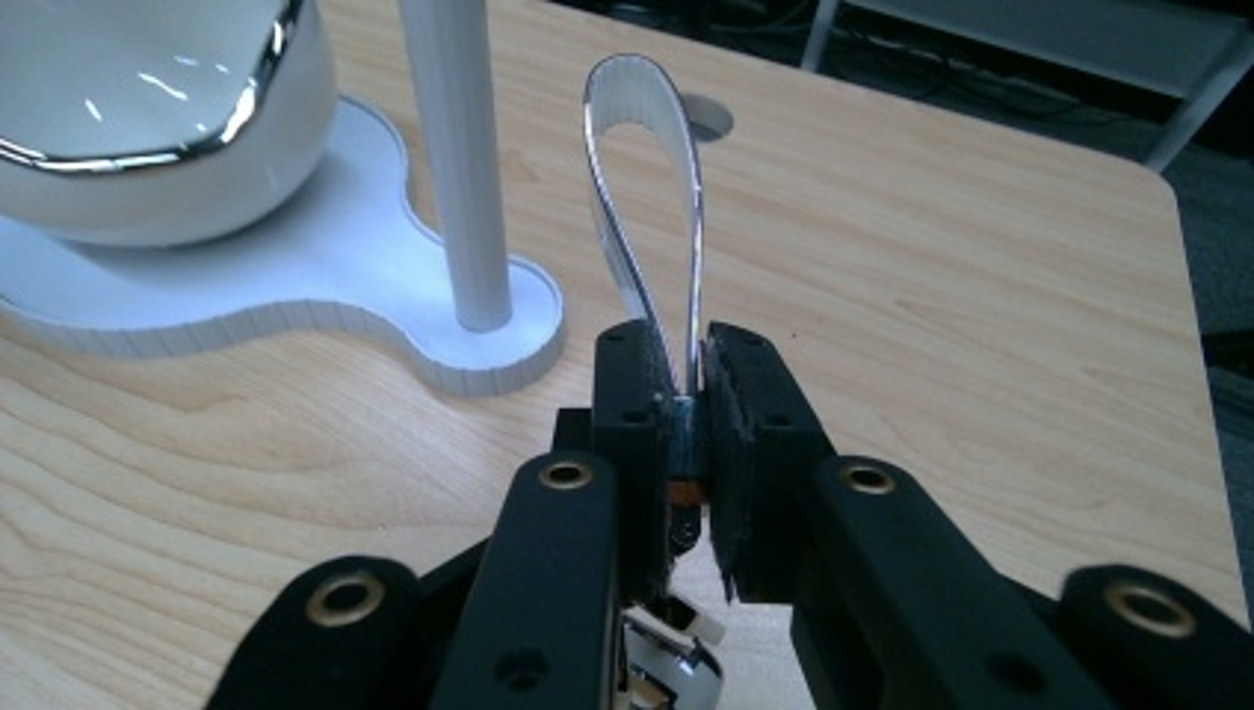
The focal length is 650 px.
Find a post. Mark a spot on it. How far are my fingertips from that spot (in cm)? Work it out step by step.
Where the fingertips would meet: at (676, 392), depth ~ 11.2 cm
Post: at (451, 146), depth ~ 17.2 cm
Ahead = object depth - fingertip depth = 17.2 - 11.2 = 6.0 cm
Right of the fingertips ~ -5.6 cm
Down from the fingertips ~ -6.2 cm
Distance = sqrt(ahead**2 + right**2 + down**2) = sqrt(6.0**2 + (-5.6)**2 + (-6.2)**2) = 10.3 cm
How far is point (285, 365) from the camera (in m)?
0.233
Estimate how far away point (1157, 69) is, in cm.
127.4
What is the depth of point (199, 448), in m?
0.210
